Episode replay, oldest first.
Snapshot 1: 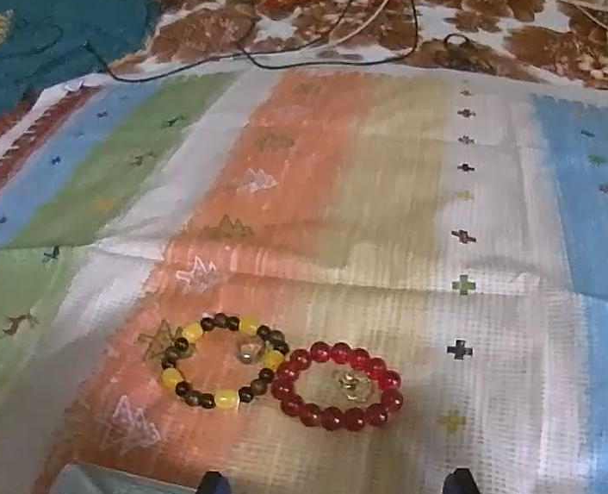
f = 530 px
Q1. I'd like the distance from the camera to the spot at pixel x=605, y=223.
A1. Roughly 0.406 metres.

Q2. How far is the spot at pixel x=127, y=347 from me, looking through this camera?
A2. Roughly 0.341 metres.

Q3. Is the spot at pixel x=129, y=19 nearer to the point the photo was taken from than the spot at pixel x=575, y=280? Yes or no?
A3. No.

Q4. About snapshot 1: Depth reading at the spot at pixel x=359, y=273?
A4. Roughly 0.377 metres.

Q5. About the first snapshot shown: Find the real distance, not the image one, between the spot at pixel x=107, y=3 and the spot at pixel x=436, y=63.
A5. Roughly 0.627 metres.

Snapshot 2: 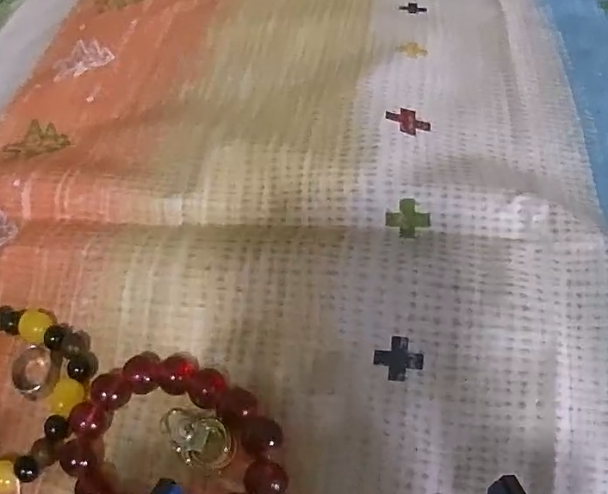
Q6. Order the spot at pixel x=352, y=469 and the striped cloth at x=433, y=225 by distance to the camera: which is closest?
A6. The spot at pixel x=352, y=469.

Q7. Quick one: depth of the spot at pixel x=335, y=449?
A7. Roughly 0.152 metres.

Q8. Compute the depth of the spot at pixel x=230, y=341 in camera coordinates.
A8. Roughly 0.177 metres.

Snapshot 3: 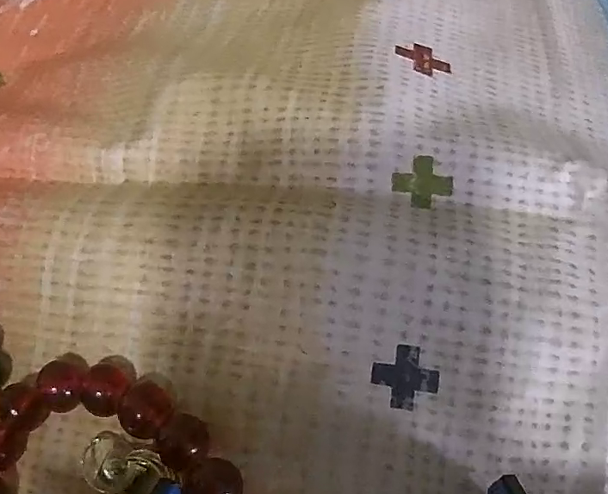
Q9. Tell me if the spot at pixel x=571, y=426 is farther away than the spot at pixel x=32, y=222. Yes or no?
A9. No.

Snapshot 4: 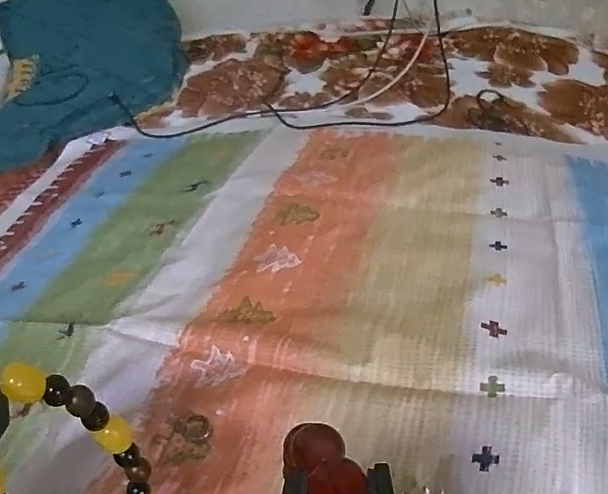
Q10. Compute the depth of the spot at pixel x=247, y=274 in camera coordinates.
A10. Roughly 0.456 metres.

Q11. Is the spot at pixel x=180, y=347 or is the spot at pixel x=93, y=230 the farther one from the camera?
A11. The spot at pixel x=93, y=230.

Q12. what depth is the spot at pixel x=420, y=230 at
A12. Roughly 0.478 metres.

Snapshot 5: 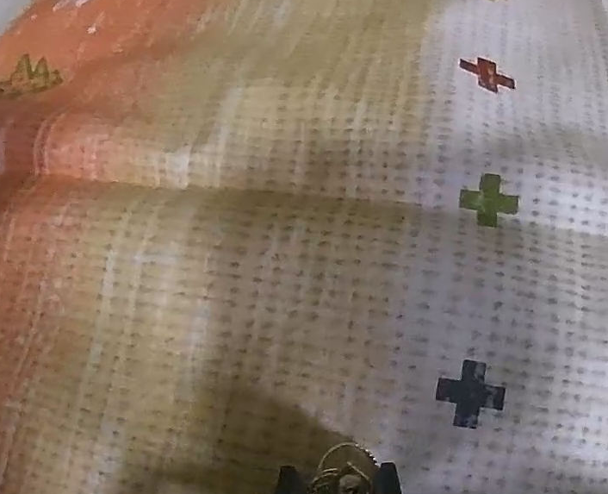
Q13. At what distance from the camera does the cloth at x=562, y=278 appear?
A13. Roughly 0.127 metres.

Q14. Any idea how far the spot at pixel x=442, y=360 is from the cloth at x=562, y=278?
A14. Roughly 0.040 metres.

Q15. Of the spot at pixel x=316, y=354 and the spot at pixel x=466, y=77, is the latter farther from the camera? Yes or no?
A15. Yes.

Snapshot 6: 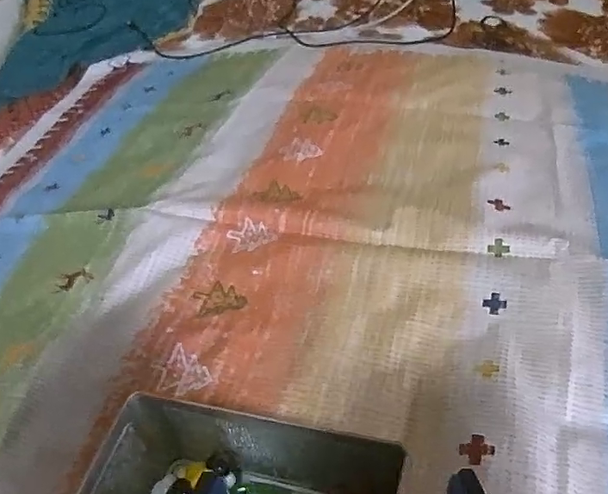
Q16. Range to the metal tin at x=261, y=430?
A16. Roughly 0.231 metres.

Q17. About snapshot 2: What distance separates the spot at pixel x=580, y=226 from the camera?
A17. Roughly 0.180 metres.

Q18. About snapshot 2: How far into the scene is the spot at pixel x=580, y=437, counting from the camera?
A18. Roughly 0.144 metres.

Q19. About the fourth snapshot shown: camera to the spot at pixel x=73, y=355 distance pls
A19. Roughly 0.395 metres.

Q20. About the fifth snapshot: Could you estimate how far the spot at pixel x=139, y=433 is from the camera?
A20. Roughly 0.122 metres.

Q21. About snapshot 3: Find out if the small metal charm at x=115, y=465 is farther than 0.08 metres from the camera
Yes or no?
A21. Yes.

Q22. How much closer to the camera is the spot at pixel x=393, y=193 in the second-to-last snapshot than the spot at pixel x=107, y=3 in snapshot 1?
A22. 0.751 metres.

